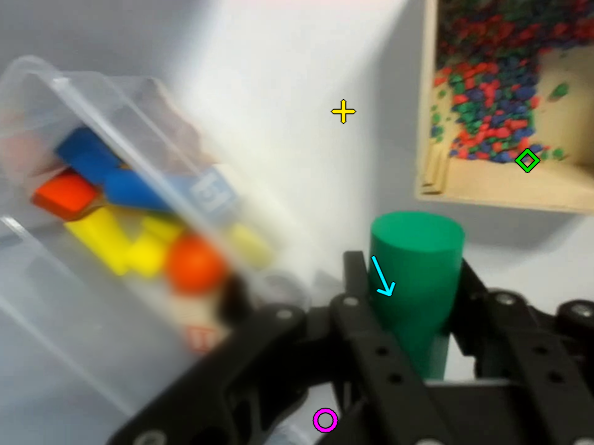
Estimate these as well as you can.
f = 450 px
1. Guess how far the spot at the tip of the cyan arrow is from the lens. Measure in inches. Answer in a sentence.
The spot at the tip of the cyan arrow is at a depth of 5.4in.
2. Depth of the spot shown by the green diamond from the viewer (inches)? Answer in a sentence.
The distance between the lens and the spot shown by the green diamond is 11.6in.
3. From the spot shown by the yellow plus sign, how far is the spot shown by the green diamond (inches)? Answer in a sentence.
The real-world distance between the spot shown by the yellow plus sign and the spot shown by the green diamond is approximately 5.1in.
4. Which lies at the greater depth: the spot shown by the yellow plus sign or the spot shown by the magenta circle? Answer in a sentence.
Of the spot shown by the yellow plus sign and the spot shown by the magenta circle, the camera is farther from the spot shown by the magenta circle.
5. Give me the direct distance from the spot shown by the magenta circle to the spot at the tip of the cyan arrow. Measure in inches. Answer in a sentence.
Measured point to point, the spot shown by the magenta circle and the spot at the tip of the cyan arrow are 17.8in apart.
